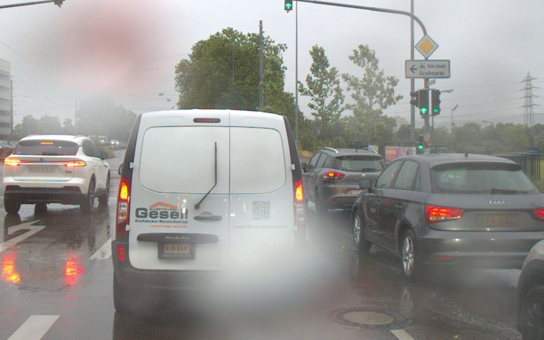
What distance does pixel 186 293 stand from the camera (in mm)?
5661

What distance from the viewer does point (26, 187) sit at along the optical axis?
13.8 metres

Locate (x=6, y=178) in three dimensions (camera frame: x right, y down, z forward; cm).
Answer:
(-550, 17, 1388)

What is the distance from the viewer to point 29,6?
2224 cm

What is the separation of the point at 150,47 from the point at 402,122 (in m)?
18.8

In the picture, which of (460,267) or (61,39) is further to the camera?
(61,39)

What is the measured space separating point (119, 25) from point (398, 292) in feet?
13.1

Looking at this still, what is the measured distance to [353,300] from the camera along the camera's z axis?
585 cm

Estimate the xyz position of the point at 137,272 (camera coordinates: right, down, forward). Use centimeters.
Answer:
(-112, 81, 564)

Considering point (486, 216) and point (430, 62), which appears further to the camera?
point (430, 62)

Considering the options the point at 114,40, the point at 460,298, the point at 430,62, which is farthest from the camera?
the point at 430,62

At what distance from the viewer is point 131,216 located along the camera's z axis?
5.70 metres

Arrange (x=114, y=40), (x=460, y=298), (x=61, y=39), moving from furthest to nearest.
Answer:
(x=61, y=39)
(x=460, y=298)
(x=114, y=40)

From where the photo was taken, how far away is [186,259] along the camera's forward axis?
569 cm

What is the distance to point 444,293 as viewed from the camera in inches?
294

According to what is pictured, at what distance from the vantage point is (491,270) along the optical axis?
24.4 ft

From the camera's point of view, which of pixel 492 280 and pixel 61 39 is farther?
pixel 61 39

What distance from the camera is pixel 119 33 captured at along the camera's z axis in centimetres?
560

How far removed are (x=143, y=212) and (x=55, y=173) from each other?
885 cm

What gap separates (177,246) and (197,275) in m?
0.28

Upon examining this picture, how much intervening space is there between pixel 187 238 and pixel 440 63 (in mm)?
19258

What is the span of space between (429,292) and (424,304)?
139mm

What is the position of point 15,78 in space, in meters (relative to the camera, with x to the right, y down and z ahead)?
(-5.28, -1.79, 13.73)
